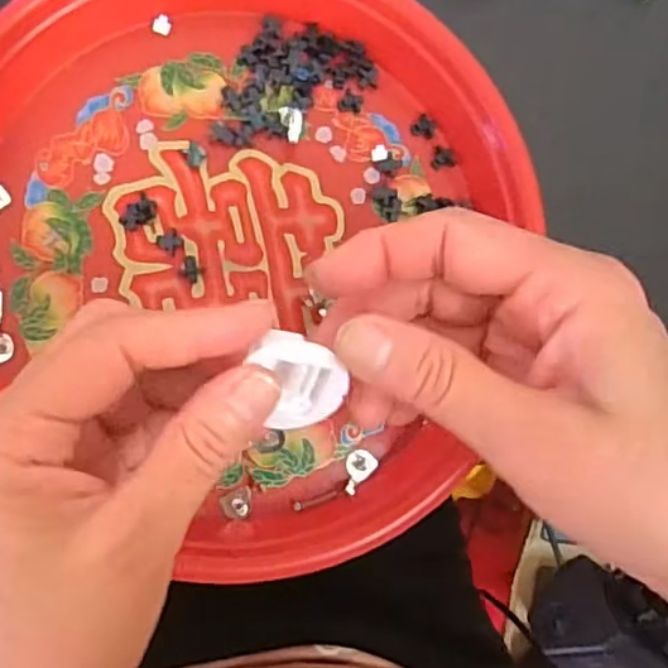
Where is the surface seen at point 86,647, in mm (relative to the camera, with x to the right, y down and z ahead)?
(-61, 77, 174)

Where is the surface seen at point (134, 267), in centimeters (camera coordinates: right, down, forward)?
(-8.1, -2.7, 29.1)

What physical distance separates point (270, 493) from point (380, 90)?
0.176 m

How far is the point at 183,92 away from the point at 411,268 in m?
0.147

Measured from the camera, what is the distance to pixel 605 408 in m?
0.181

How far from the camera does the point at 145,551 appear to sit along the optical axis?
18.2cm

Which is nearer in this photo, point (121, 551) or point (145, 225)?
point (121, 551)

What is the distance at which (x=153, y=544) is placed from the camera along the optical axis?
0.600 ft

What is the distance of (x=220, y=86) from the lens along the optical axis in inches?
11.97

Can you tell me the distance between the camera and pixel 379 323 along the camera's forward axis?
195 mm

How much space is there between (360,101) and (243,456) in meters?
0.156

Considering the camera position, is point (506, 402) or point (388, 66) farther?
point (388, 66)

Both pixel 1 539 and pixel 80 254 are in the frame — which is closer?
pixel 1 539

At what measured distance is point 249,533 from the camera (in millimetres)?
283

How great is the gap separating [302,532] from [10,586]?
0.413 ft

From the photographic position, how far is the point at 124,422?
0.222 meters

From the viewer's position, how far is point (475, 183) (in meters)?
0.313

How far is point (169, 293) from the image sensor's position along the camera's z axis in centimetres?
29.1

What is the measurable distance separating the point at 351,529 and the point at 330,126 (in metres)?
0.166

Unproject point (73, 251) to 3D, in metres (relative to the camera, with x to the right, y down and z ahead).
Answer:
(-0.104, -0.033, 0.288)

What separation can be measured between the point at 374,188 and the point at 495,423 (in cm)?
15.1
